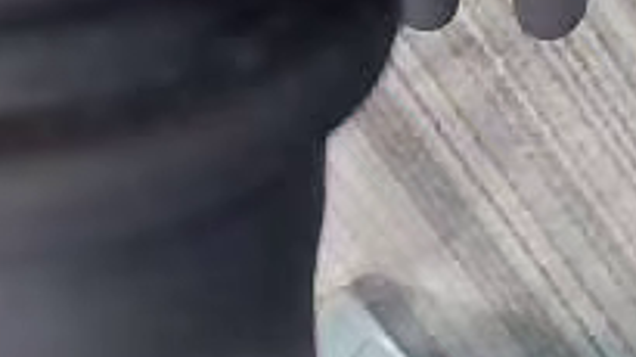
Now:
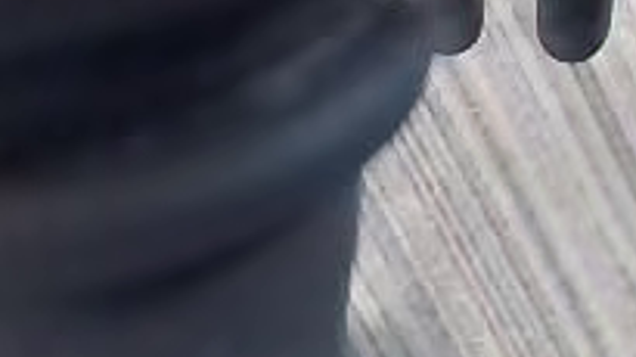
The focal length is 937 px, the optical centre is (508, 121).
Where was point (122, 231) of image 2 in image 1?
on the gripper
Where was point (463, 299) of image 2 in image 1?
out of view
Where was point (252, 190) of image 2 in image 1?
on the gripper
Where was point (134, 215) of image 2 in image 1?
on the gripper
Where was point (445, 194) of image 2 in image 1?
out of view
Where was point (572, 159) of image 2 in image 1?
out of view
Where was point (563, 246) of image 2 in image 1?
out of view
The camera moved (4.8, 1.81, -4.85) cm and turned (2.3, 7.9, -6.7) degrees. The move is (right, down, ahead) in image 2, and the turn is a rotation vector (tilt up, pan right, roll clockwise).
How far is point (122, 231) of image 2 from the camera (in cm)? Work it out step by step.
Match in image 1: it moves with the camera, so can't triangulate
Depth ≈ 6.1 cm
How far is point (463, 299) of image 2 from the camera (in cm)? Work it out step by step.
Match in image 1: out of view, so can't triangulate
Depth ≈ 57.3 cm
